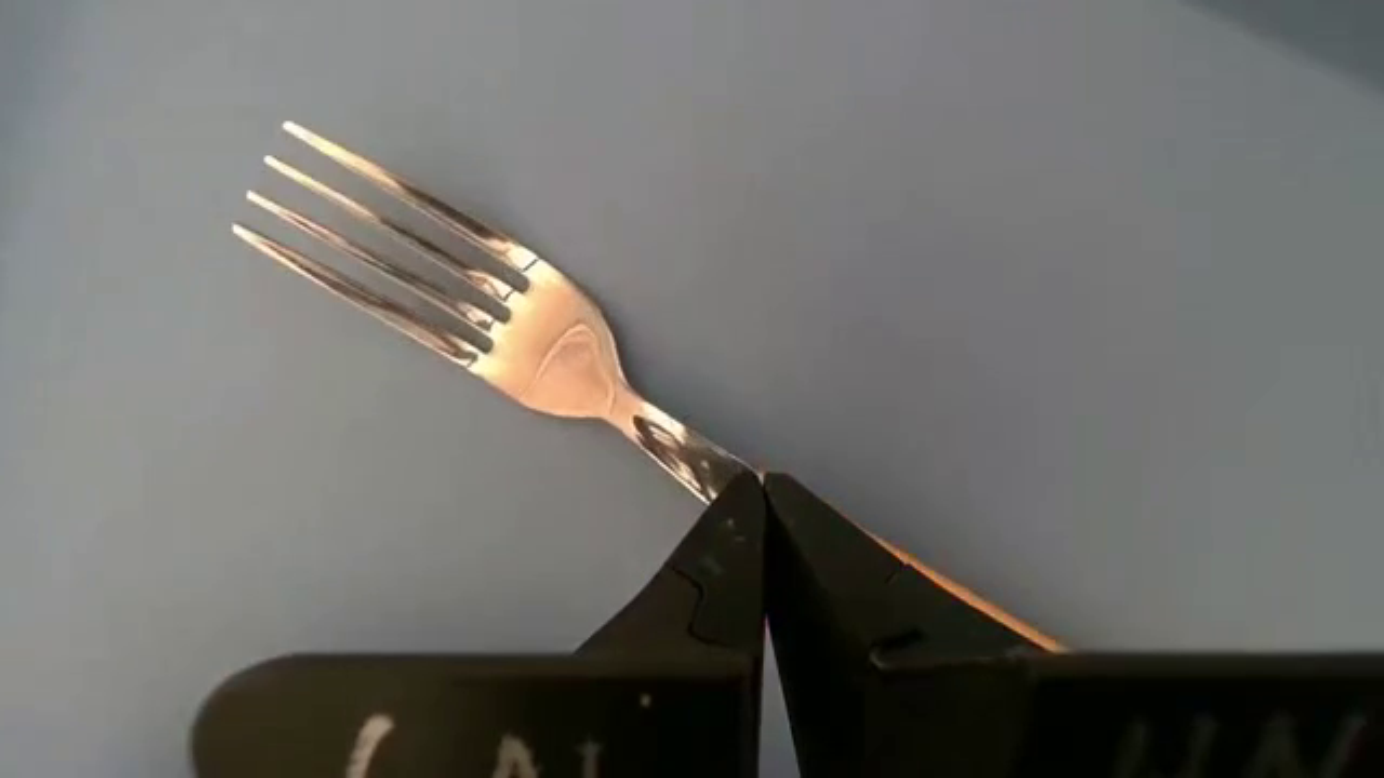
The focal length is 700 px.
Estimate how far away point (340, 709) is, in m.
0.035
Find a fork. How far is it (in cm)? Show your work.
Position in the image: (530, 342)
Edges: (471, 372), (540, 255)
Apparent size = sqrt((540 - 471)**2 + (372 - 255)**2) = 136 px
Physical size ~ 2.4 cm
Distance from the camera = focal length * physical size / apparent size = 700 * 2.4 / 136 = 12.4 cm
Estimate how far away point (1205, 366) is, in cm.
10.4
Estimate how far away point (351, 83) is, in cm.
11.8
